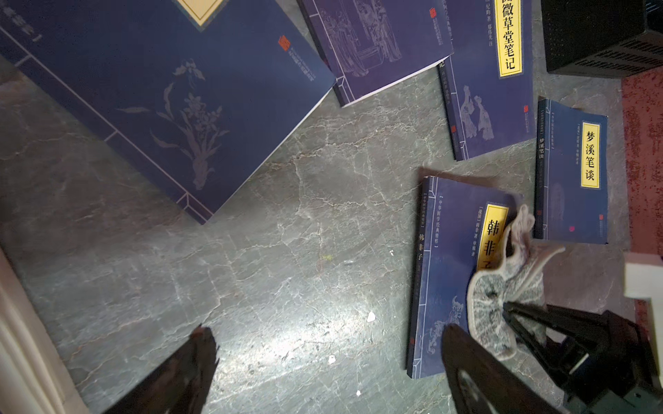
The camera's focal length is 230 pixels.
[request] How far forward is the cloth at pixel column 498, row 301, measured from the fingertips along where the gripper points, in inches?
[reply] 4.9 in
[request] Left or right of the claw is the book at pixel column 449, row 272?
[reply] right
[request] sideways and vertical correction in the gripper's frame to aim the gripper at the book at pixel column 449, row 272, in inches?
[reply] 5.0 in right, 3.2 in down
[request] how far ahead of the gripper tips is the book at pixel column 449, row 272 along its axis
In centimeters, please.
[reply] 12.6 cm
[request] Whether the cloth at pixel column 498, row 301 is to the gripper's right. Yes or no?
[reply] yes
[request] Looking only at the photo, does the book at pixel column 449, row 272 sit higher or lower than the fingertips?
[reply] higher
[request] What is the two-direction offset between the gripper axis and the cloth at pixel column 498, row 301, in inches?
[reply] 7.4 in right, 4.7 in down
